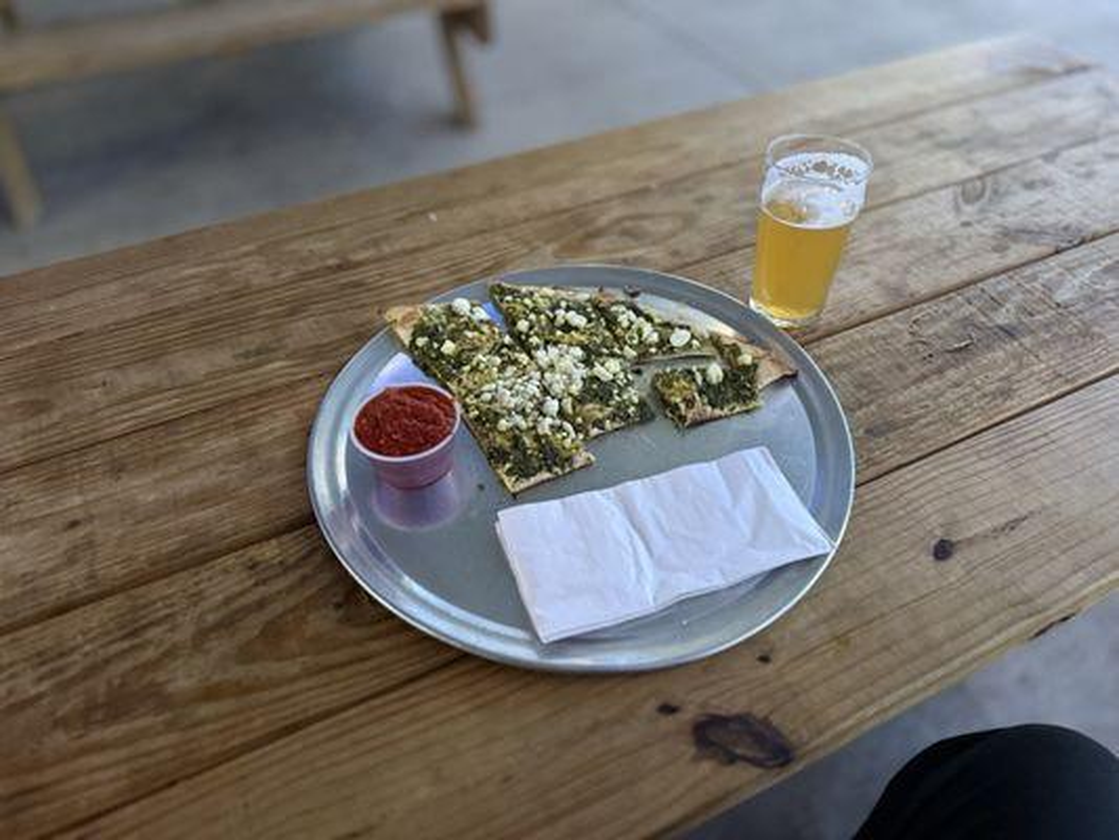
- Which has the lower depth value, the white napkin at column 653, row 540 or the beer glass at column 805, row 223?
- the white napkin
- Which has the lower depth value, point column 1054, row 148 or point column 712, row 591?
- point column 712, row 591
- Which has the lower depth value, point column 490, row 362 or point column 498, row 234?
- point column 490, row 362
